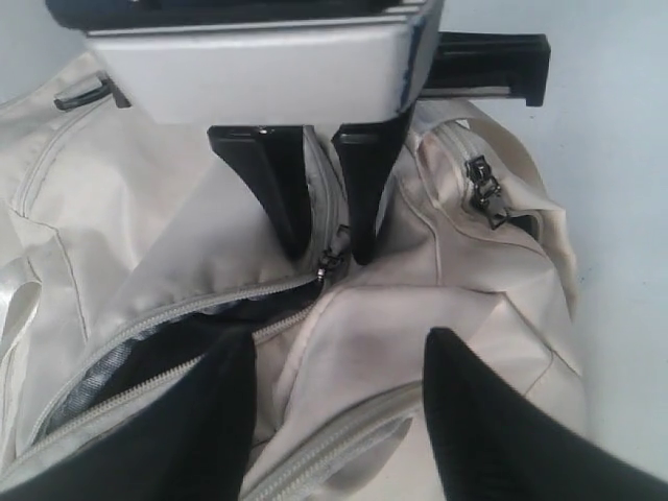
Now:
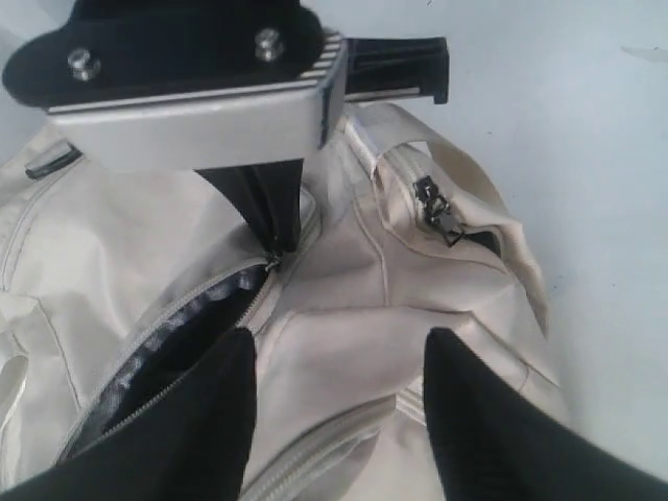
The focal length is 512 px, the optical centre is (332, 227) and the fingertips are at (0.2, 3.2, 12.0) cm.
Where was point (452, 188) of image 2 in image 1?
[503, 171]
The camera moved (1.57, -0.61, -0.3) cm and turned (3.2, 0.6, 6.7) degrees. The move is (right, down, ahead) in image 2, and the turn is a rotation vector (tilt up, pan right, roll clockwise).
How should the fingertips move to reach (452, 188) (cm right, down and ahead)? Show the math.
Match in image 1: (503, 171)
Lens distortion: small
Corrected for the turn = (503, 171) rotated by (-3.2, -0.6, -6.7) degrees = (490, 181)
Shift in x = 490 - 452 = 38 px
Pixels from centre = 490 - 332 = 158 px
Depth = (focal length * move right - pixels from centre * move ahead) / shift = (512 * 1.57 - 158 * (-0.3)) / 38 = (803.84 - (-47.4)) / 38 = 851.24 / 38 = 22.4 cm
Right of the camera = (x - centre x) * depth / focal length = (452 - 332) * 22.4 / 512 = 5.2 cm
Down from the camera = (y - centre y) * depth / focal length = (188 - 227) * 22.4 / 512 = -1.7 cm
From the fingertips = (right, down, depth) - fingertips = (5.2, -1.7, 22.4) - (0.2, 3.2, 12.0) = (5.0, -4.9, 10.4) cm
Is that point where the fingertips would close? no
